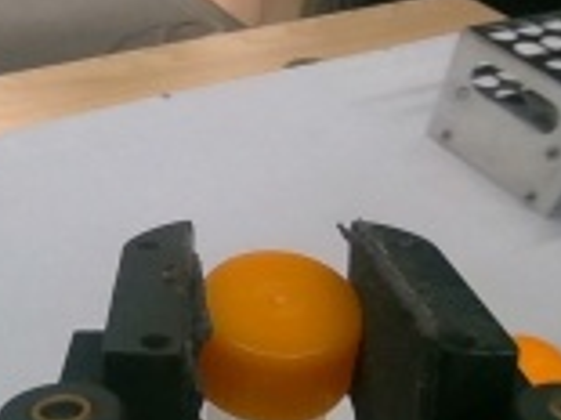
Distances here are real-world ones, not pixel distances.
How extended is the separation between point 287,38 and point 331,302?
1.957ft

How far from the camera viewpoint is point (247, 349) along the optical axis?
91 mm

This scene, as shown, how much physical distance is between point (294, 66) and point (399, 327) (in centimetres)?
50.8

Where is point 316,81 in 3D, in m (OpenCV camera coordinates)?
(0.023, -0.089, 0.569)

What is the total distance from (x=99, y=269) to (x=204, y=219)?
70 millimetres

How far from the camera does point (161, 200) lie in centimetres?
43.0

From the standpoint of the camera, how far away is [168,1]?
7.853 ft

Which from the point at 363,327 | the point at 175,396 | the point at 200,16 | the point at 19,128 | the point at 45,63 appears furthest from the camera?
the point at 200,16

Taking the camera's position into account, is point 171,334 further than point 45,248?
No

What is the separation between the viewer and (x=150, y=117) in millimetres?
497

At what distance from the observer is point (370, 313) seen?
9.7 centimetres

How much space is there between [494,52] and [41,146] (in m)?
0.268

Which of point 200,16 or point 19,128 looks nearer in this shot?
point 19,128

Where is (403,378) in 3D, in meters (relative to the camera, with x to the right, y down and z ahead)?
(0.013, 0.018, 0.085)

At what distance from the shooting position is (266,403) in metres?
0.093

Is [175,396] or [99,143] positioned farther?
[99,143]

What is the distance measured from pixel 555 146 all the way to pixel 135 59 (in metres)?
0.308

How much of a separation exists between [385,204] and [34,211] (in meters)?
0.197

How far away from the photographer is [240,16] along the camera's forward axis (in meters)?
2.340

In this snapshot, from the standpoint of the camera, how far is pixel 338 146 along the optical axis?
50.3cm

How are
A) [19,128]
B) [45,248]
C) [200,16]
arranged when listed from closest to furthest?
[45,248] → [19,128] → [200,16]

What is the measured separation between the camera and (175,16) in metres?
2.324

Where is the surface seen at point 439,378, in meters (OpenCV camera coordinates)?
(0.015, 0.017, 0.078)
